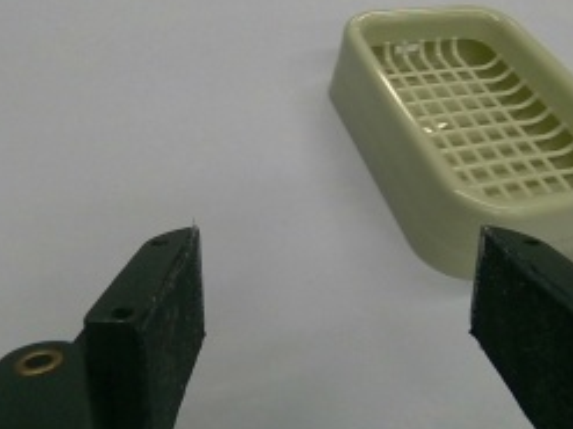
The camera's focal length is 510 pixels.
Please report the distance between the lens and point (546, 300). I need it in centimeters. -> Roughly 7.7 cm.
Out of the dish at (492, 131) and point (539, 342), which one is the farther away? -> The dish at (492, 131) is deeper.
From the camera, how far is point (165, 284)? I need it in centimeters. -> Point (165, 284) sits about 7.8 cm away.
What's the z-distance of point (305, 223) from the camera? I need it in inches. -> I'd say 7.2 in.
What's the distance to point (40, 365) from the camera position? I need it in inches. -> Estimated at 2.6 in.
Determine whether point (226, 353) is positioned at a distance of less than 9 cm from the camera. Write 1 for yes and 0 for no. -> 0
